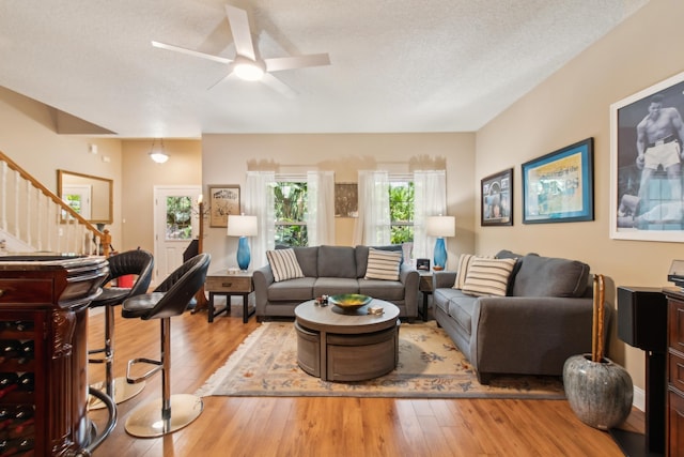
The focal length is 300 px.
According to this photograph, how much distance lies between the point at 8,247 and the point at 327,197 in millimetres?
3813

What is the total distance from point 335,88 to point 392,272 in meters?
2.31

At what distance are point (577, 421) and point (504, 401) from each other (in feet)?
1.31

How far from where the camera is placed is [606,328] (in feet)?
7.33

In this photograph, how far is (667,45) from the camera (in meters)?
1.85

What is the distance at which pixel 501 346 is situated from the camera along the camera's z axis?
2.22 meters

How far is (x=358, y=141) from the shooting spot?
466 cm

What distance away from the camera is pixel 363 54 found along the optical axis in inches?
98.8

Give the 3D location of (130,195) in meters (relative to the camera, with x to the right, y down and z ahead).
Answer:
(-4.18, -0.66, 5.99)

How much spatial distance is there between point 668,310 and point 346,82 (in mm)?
2855

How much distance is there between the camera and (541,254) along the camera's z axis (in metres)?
3.08

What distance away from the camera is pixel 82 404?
1.54 metres

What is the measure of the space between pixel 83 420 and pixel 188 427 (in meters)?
0.53

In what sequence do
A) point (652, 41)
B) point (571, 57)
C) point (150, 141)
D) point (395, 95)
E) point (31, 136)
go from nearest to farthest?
point (652, 41) < point (571, 57) < point (395, 95) < point (31, 136) < point (150, 141)

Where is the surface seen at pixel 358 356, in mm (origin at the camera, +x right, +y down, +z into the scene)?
(127, 986, 2324)

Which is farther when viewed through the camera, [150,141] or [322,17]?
[150,141]

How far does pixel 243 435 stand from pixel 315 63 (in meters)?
2.49

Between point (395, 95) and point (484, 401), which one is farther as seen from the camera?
point (395, 95)

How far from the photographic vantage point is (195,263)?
76.8 inches

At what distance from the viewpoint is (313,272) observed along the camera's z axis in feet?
14.0

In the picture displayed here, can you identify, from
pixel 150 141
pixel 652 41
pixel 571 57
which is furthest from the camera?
pixel 150 141

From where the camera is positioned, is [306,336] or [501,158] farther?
[501,158]

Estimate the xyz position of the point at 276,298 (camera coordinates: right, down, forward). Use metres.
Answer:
(-0.80, 0.85, 3.68)
